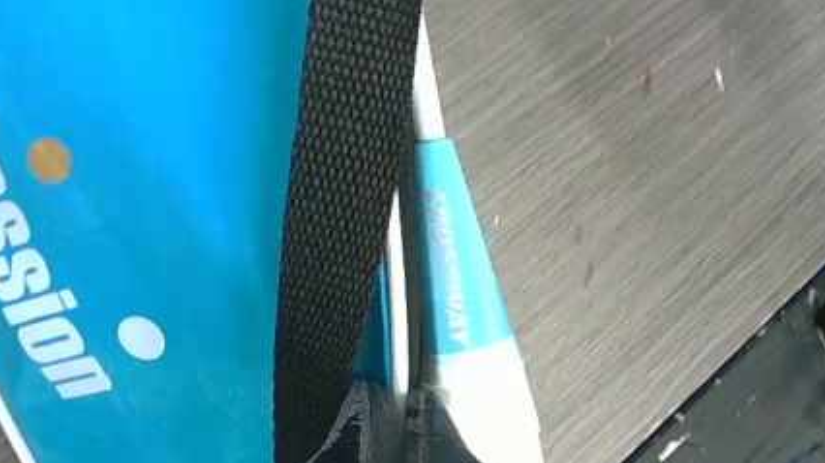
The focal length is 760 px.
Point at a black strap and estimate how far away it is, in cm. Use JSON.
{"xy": [351, 144], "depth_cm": 13.5}
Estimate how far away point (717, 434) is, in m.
0.307
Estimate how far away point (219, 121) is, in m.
0.168
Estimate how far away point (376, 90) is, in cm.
13.3
